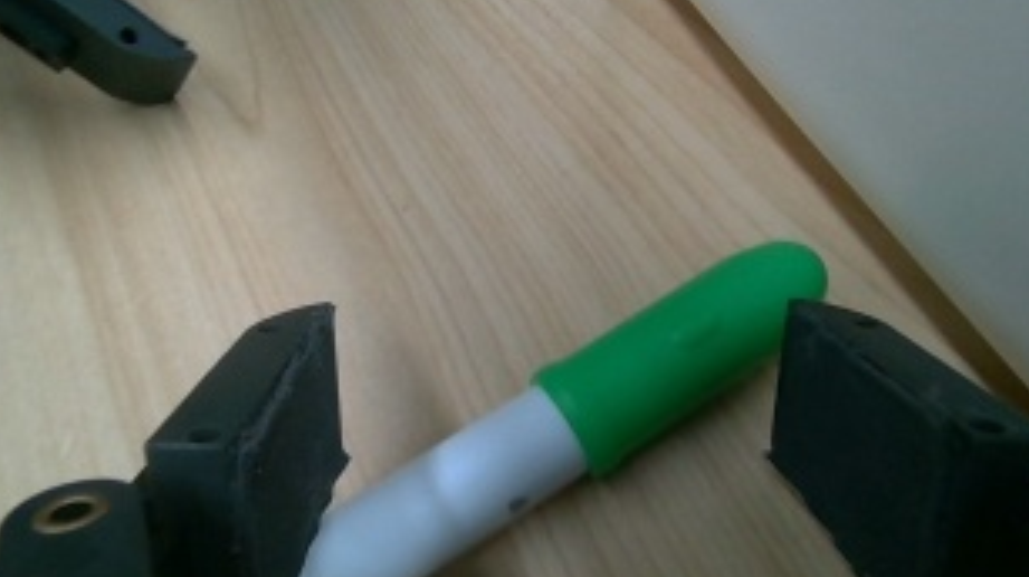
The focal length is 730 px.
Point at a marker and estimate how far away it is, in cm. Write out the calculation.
Location: (661, 357)
Edges: (470, 428), (523, 514)
Span in pixels = sqrt((523 - 470)**2 + (514 - 428)**2) = 101 px
Physical span ~ 1.4 cm
Distance from the camera = focal length * physical span / span in pixels = 730 * 1.4 / 101 = 10.1 cm
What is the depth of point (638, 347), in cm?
10.3
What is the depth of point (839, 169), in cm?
12.2
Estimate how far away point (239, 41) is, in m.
0.164
